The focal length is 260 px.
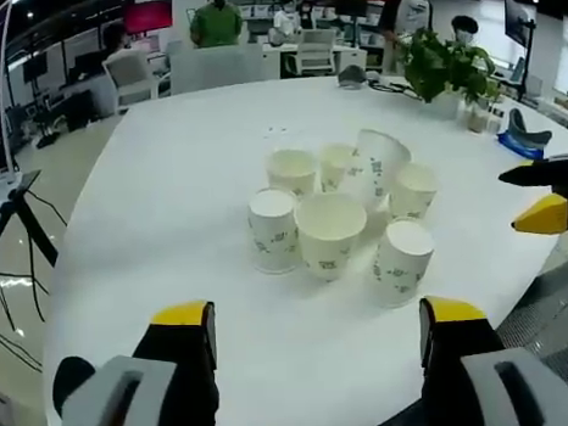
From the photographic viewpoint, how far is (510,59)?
9.435 ft

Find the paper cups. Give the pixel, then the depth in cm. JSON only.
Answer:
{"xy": [341, 211], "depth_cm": 26.0}

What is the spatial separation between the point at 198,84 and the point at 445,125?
1032 millimetres

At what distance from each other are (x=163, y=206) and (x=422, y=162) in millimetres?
527

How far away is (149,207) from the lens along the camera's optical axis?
422 millimetres

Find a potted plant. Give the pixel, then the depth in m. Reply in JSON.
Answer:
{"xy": [446, 67], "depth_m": 0.585}

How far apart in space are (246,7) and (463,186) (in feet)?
15.855

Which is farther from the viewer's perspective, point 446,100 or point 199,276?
point 446,100

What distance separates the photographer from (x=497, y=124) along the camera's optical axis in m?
0.624

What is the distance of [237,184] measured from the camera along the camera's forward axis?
46.2 cm

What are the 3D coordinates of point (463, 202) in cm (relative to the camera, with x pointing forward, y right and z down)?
(38.7, 32.4, -1.1)

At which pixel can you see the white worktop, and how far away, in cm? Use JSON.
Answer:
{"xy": [163, 208], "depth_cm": 41.9}

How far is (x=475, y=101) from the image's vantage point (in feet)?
2.028

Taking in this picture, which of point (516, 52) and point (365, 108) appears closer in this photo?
point (365, 108)

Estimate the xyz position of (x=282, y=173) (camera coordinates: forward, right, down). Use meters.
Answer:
(0.332, -0.003, -0.051)

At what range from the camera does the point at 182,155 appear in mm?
566

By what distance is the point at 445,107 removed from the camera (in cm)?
70.7

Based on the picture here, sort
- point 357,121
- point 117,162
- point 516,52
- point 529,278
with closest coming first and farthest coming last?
1. point 529,278
2. point 117,162
3. point 357,121
4. point 516,52

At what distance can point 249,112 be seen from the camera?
764mm

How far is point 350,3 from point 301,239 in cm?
419.6
